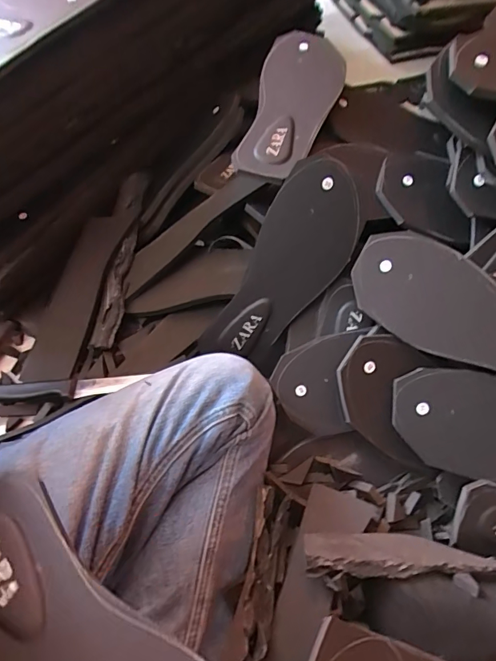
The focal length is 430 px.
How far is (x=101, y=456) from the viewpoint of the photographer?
373 mm

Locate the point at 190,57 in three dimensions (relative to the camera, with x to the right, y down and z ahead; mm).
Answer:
(-82, -387, 630)

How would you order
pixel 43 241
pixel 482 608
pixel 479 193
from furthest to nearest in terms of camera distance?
pixel 43 241 → pixel 479 193 → pixel 482 608

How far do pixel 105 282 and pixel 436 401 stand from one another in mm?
431

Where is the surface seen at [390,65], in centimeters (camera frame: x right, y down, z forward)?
(27.2, -50.6, 84.7)

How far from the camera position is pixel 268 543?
40.2 cm

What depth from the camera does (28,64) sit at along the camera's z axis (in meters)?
0.445

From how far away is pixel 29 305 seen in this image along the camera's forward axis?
59.5 centimetres

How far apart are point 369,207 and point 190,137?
320 mm

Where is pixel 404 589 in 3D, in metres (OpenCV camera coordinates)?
(0.139, 0.231, 0.377)

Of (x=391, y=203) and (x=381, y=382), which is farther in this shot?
(x=391, y=203)

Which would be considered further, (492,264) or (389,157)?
(389,157)

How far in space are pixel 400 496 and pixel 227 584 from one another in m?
0.193

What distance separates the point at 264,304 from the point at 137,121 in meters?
0.358

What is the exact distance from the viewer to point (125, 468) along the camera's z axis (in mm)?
366

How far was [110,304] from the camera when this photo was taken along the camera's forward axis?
56.8 cm

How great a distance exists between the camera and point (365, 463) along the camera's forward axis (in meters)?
0.454

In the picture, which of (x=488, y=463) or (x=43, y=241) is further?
(x=43, y=241)

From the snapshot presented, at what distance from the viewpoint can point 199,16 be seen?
589 millimetres

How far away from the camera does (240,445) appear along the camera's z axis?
400 mm

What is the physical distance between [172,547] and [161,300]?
1.007ft

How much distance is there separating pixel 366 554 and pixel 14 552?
0.934 feet

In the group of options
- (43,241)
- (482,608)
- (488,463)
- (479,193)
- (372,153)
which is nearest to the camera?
(482,608)
